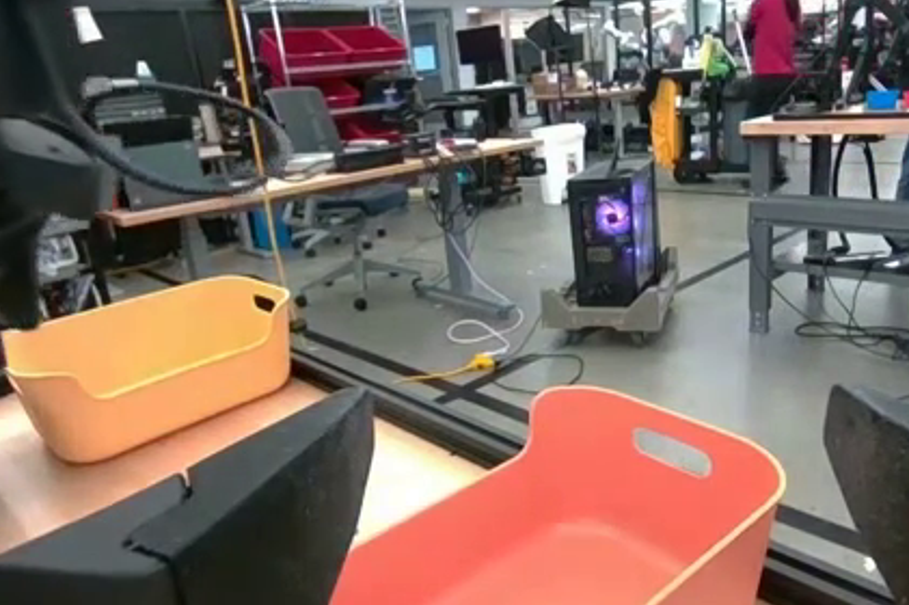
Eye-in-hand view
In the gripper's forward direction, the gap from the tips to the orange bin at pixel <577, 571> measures 7 inches.
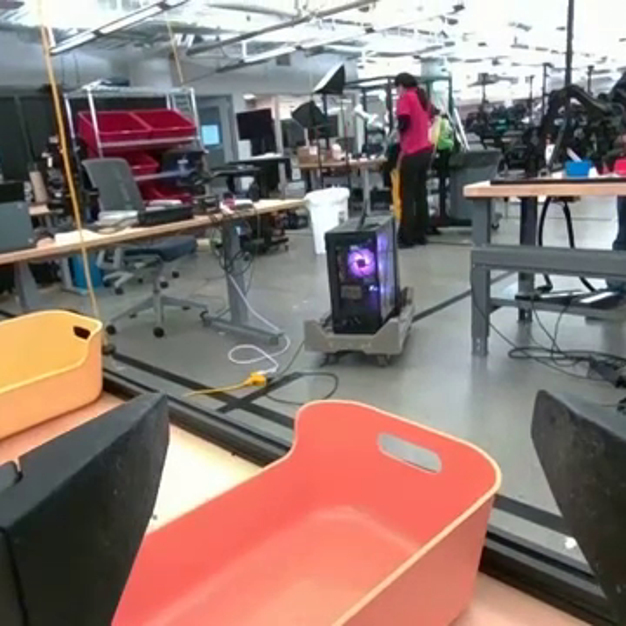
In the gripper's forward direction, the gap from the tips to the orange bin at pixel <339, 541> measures 7 inches.
